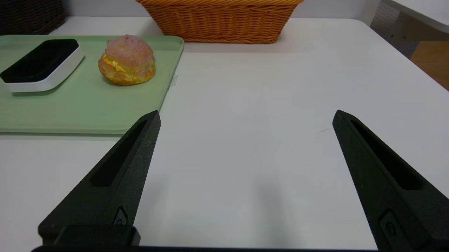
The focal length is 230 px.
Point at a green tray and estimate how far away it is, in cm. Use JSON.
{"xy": [88, 106], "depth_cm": 30.0}
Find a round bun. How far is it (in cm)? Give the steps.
Location: (127, 67)
Edges: (98, 66), (153, 54)
Apparent size = sqrt((153 - 98)**2 + (66 - 54)**2) = 56 px
Physical size ~ 7.9 cm
Depth = focal length * physical size / apparent size = 230 * 7.9 / 56 = 32.4 cm
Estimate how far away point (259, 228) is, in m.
0.18
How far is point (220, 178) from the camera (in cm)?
21.9
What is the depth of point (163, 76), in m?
0.35
